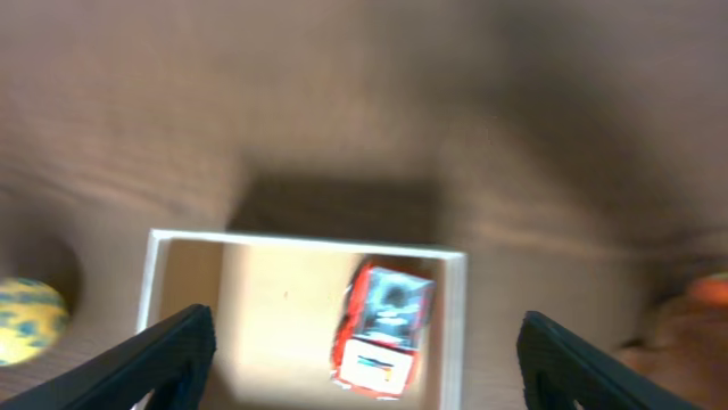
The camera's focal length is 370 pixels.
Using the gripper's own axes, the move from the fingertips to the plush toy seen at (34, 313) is 25.3 cm left, 12.4 cm down and 14.8 cm forward.
